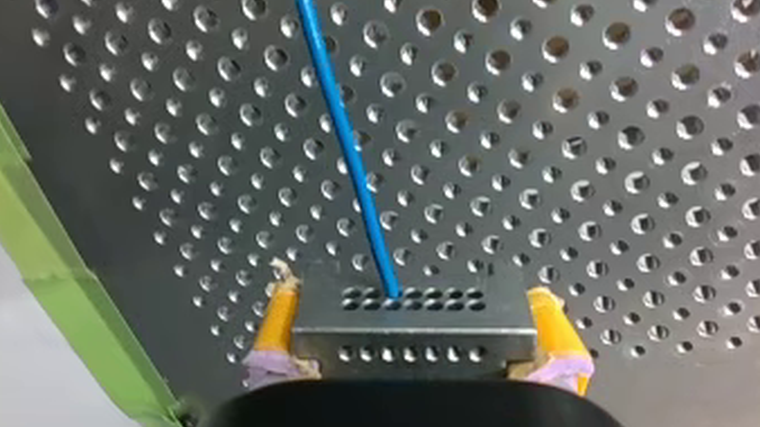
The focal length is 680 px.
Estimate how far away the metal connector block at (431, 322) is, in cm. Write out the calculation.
Physical span ≈ 4.0 cm
Opposite edges: (295, 321), (531, 324)
Apparent span = √((531 − 295)² + (324 − 321)²) = 236 px
Distance = focal length × physical span ÷ apparent span = 680 × 4.0 ÷ 236 = 11.5 cm
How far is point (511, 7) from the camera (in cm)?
22.9
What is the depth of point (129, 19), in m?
0.256
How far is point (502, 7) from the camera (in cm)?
23.0
